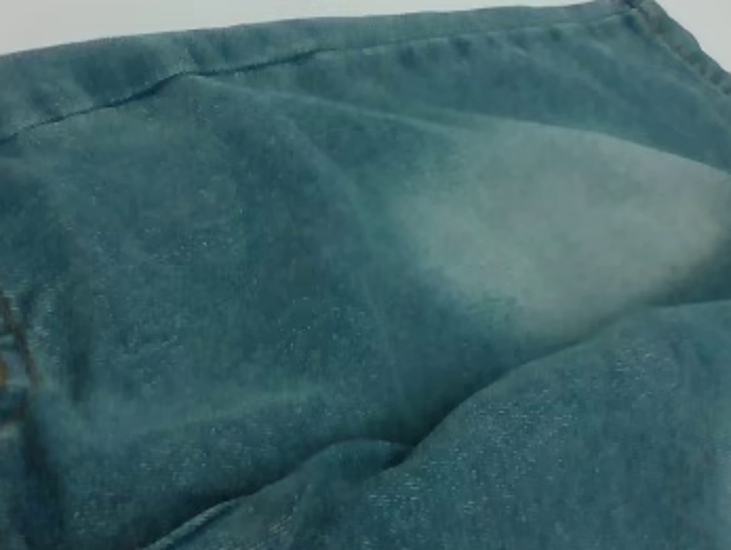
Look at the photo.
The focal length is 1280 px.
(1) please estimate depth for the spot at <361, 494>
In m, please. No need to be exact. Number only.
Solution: 0.26
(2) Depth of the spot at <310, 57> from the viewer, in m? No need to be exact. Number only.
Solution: 0.41
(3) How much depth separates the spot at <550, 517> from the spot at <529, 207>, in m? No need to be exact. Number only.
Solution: 0.12
